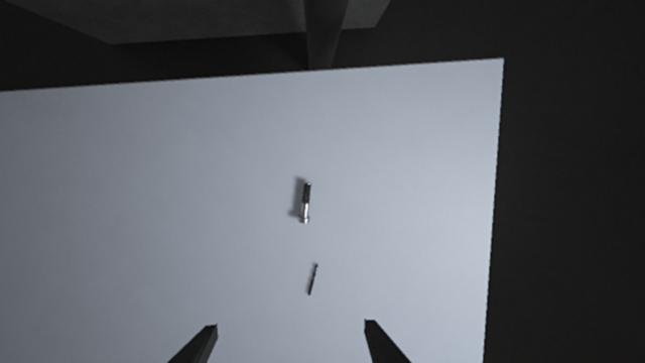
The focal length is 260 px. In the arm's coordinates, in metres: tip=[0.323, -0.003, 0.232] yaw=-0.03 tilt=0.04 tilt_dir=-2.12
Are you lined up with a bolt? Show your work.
Bolt: at (305, 204)
Spot straight below the gripper: (306, 199)
Offset right in the image ≈ -0.001 m
Offset up in the image ≈ -0.007 m
Image right, in the arm's axes = (cos(yaw), sin(yaw)) = (cos(-0.03), sin(-0.03)) = (1.000, -0.030)
Image up, in the arm's axes = (-sin(yaw), cos(yaw)) = (0.030, 1.000)
Move = offset right * image right + offset up * image up = -0.001 * (1.000, -0.030) + (-0.007) * (0.030, 1.000) = (-0.001, -0.007) m
Goal = tip + move = (0.323, -0.003) + (-0.001, -0.007) = (0.322, -0.010) m
Length of the move = sqrt((-0.001)^2 + (-0.007)^2) = 0.007 m
Lined up (within 0.02 m)? 0.007 < 0.02, so yes
